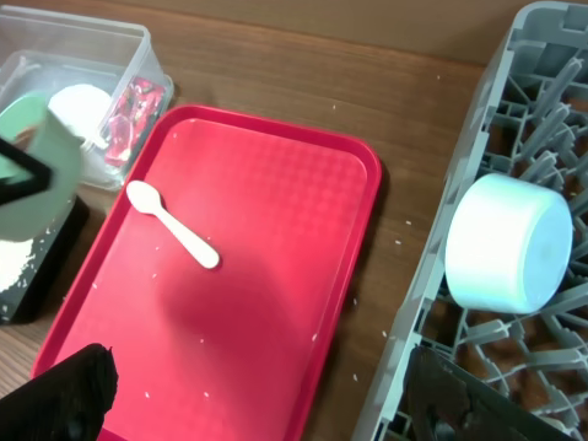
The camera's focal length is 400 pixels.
1. does point (365, 358) sit further than 200 mm away from the lens
Yes.
2. Can you estimate how far point (502, 17) is from point (308, 295)?
About 365 mm.
3. Point (203, 252) is less than 1000 mm from camera, true?
Yes.
